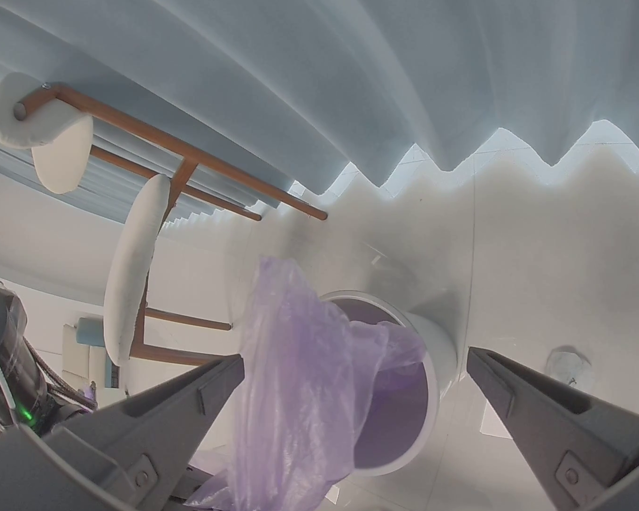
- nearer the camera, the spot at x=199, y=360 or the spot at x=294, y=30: The spot at x=294, y=30
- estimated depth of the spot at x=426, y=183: 52 cm
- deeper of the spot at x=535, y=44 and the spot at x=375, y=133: The spot at x=375, y=133
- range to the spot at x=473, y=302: 40 cm
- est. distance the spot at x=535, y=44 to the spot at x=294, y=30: 31 cm
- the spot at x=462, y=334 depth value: 40 cm
